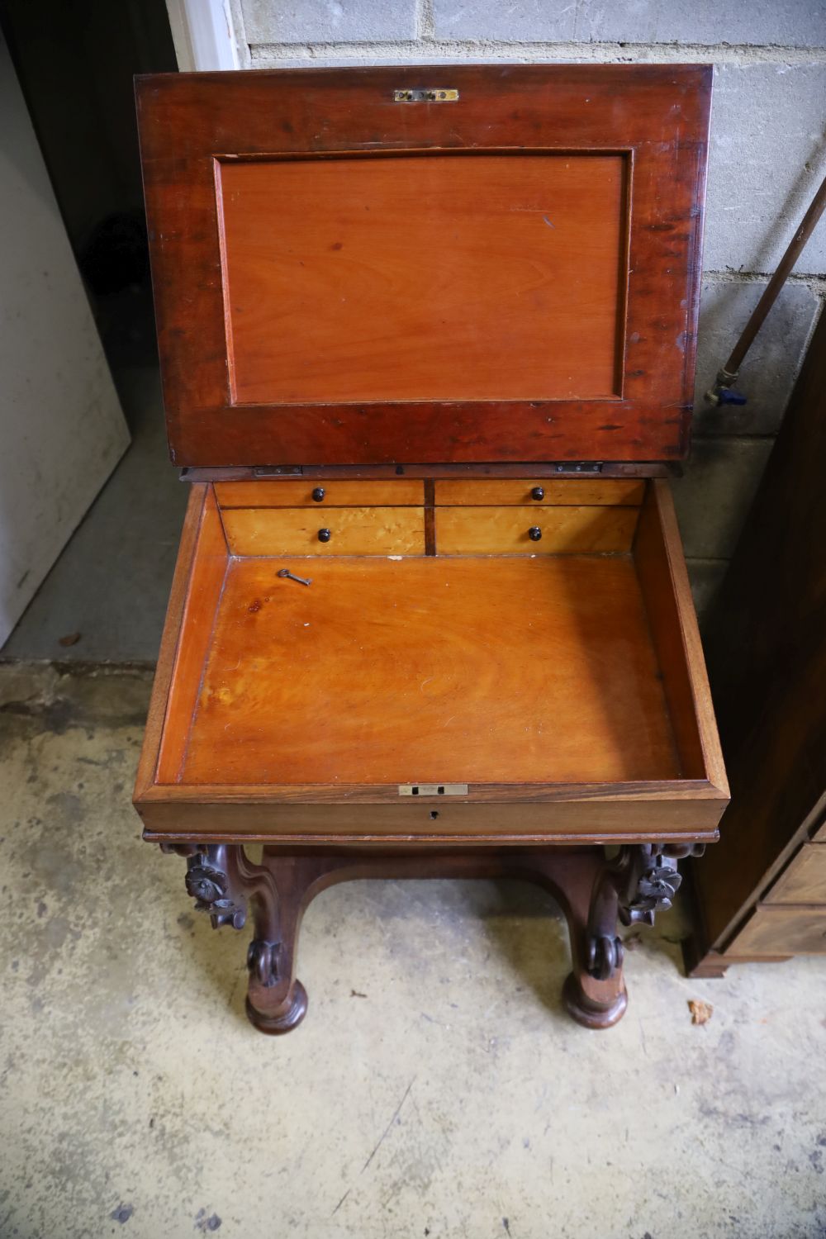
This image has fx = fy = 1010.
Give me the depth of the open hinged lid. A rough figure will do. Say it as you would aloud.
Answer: Thirty-eight inches
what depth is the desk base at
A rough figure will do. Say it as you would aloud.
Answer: Fifty inches
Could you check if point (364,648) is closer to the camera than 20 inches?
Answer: No
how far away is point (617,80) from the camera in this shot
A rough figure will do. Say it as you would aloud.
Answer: Thirty-six inches
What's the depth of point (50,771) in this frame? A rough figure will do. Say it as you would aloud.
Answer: Fifty-nine inches
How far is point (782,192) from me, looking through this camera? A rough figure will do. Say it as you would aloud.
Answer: Forty-two inches
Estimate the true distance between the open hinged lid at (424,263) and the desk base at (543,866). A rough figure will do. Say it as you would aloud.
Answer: Twenty-nine inches
